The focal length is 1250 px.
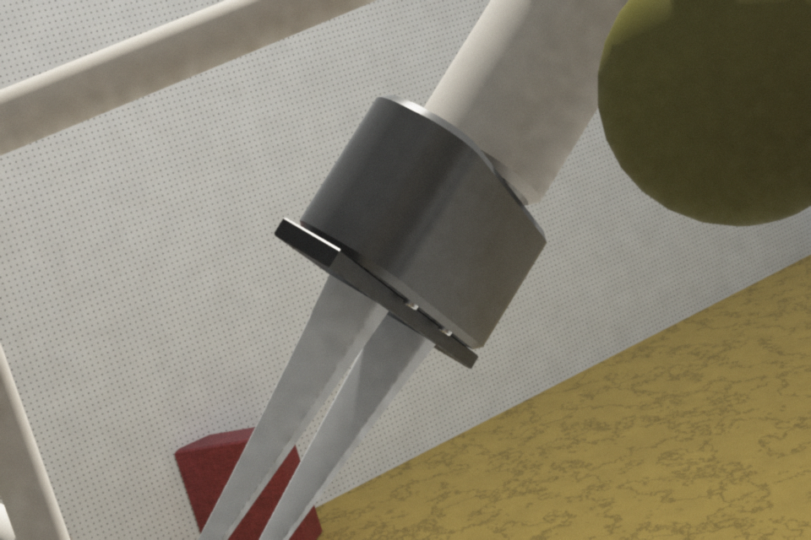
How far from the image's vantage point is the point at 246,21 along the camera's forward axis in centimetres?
24.2

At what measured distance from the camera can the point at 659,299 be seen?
11.188ft

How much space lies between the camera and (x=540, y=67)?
39.1 centimetres

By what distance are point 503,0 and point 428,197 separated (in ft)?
0.271

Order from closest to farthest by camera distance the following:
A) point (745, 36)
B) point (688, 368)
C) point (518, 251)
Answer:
point (745, 36) < point (518, 251) < point (688, 368)

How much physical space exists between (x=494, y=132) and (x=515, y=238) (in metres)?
0.045

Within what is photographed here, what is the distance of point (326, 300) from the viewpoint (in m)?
0.387

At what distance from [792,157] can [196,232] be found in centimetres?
246.4

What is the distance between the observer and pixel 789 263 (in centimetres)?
369.5

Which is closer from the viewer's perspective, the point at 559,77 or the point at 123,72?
the point at 123,72

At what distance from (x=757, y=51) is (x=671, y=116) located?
0.87 inches

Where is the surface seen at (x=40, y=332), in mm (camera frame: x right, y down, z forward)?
(-729, 124, 2490)

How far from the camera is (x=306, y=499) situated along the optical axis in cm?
41.9

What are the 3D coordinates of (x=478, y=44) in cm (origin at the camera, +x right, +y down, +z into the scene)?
(2.3, -7.3, 40.1)

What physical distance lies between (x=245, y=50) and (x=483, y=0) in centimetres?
290.6

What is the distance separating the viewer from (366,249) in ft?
1.171

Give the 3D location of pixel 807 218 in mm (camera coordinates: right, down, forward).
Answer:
(1203, -156, 3736)

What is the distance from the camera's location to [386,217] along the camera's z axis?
1.174 ft

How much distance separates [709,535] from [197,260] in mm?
1196

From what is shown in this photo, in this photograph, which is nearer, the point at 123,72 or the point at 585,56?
the point at 123,72

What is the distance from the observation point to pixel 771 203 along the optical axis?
10.78 inches

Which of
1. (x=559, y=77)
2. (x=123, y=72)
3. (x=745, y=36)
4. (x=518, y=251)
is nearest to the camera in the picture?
(x=123, y=72)

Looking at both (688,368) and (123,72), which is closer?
(123,72)
